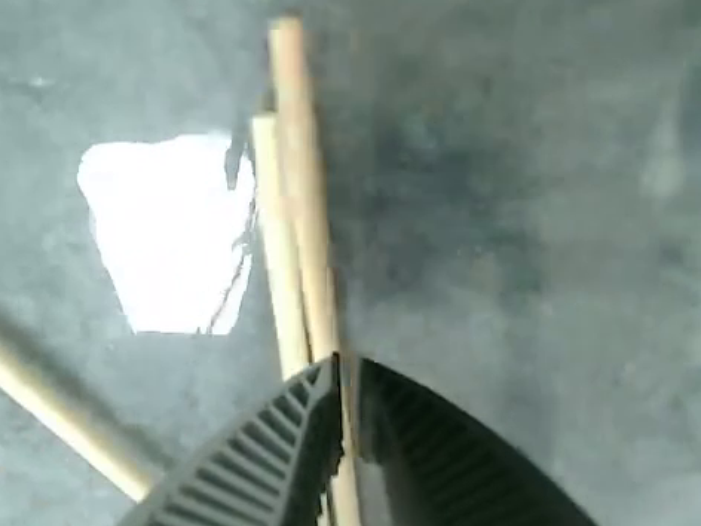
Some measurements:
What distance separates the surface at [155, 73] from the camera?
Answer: Around 0.115 meters.
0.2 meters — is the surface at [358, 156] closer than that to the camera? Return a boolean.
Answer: True
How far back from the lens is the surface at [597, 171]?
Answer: The surface at [597, 171] sits about 0.119 meters away.
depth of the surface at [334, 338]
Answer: Around 0.139 meters.
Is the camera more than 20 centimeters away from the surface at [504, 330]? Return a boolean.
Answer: False
